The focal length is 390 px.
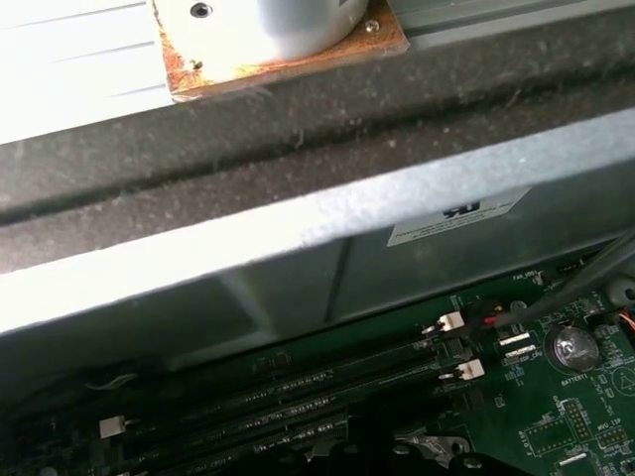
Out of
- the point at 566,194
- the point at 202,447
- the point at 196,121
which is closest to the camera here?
the point at 196,121

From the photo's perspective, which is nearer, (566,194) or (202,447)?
(566,194)

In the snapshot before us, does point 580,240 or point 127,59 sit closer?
point 580,240

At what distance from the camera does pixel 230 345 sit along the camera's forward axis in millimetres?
168

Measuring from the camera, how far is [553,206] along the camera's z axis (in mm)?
103

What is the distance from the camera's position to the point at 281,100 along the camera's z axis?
0.040 meters

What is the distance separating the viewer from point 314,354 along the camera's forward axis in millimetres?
177

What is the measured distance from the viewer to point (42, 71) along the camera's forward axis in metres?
0.239

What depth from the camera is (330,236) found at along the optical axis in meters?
0.038

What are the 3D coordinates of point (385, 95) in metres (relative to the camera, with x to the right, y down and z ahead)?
(0.007, -0.015, 0.041)

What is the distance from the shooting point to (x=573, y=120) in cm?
4.2

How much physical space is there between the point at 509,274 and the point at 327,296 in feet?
0.378

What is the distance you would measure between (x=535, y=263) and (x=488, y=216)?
0.120 meters

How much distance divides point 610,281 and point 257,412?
0.182 metres

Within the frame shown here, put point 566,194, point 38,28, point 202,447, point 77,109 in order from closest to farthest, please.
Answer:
point 566,194
point 202,447
point 77,109
point 38,28

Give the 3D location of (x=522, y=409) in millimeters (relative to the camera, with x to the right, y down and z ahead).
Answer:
(90, 73, 171)

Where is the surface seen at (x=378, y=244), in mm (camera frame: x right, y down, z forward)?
(13, 0, 87)

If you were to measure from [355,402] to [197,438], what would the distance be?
68 mm

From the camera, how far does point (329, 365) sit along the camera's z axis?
174 mm

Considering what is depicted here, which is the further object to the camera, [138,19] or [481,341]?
[138,19]

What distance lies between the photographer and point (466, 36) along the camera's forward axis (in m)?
0.268

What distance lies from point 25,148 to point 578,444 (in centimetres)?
21.3

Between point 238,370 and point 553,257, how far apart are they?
15.9cm
